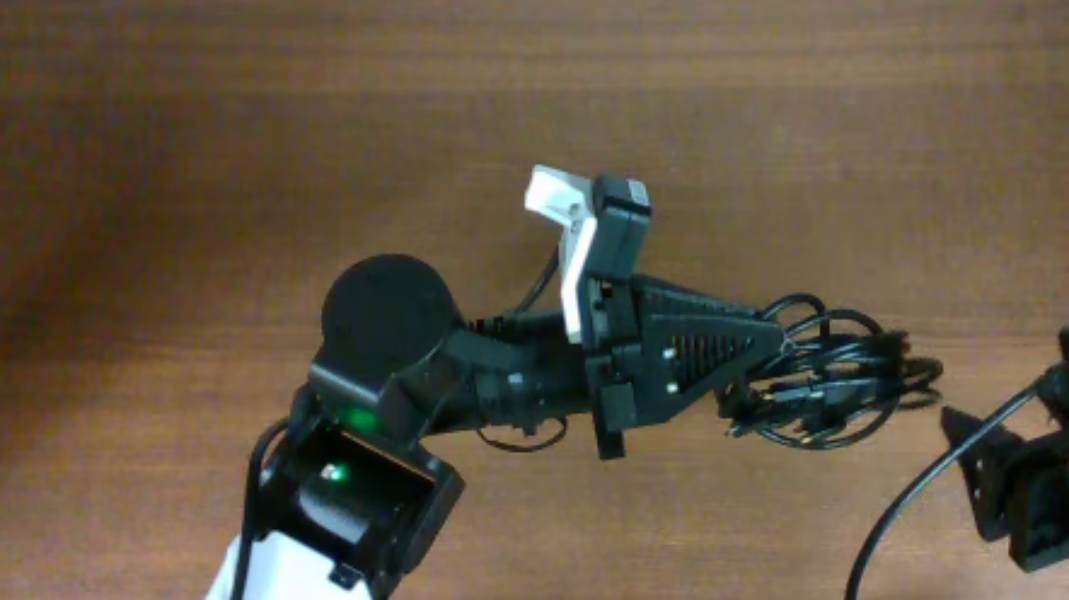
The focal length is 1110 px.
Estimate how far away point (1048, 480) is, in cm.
55.4
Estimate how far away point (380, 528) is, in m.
0.510
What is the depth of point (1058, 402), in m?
0.658
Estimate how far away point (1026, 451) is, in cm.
57.0
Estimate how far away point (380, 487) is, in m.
0.523
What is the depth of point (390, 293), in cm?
48.0
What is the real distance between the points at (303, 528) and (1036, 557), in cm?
37.2
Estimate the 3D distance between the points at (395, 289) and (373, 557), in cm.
12.4
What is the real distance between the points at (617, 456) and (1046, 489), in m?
0.218
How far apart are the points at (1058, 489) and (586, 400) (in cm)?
24.4
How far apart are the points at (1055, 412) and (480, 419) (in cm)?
34.6
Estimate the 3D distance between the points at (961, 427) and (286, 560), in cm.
37.1
